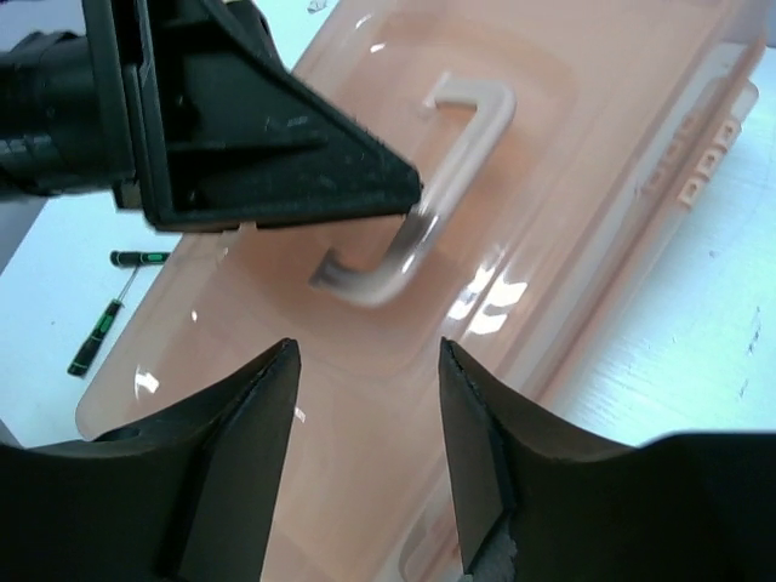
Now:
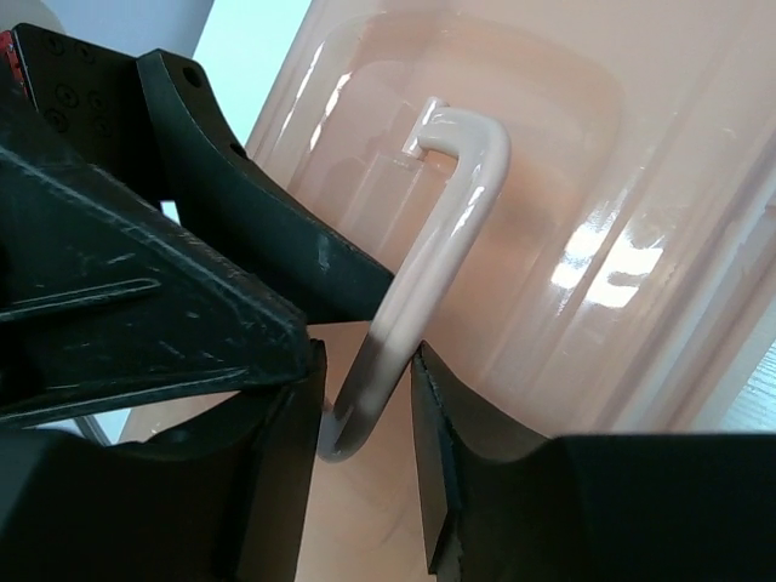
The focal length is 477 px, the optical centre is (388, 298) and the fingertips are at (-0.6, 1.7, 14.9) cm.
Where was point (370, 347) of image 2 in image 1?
[414, 222]
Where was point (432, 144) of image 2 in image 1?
[450, 100]
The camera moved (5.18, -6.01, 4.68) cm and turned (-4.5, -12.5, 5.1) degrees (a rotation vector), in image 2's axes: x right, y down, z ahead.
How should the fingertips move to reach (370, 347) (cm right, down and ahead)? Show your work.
Same point in image 1: (414, 222)
Lens distortion: small
Without the rotation = (414, 222) rotated by (4.5, 12.5, -5.1) degrees = (513, 173)
Disparity in y = 173 - 347 = -174 px
Pixels from centre = 173 - 298 = -125 px
Depth = (focal length × move down - pixels from centre × move ahead) / disparity = (477 × (-6.01) - (-125) × 4.68) / (-174) = (-2866.77 - (-585)) / (-174) = -2281.77 / (-174) = 13.1 cm
Right of the camera = (x - centre x) × depth / focal length = (370 - 388) × 13.1 / 477 = -0.5 cm
Down from the camera = (y - centre y) × depth / focal length = (347 - 298) × 13.1 / 477 = 1.3 cm
Offset = (right, down, depth) - fingertips = (-0.5, 1.3, 13.1) - (-0.6, 1.7, 14.9) = (0.1, -0.4, -1.8) cm
Is that point where the fingertips would close? maybe
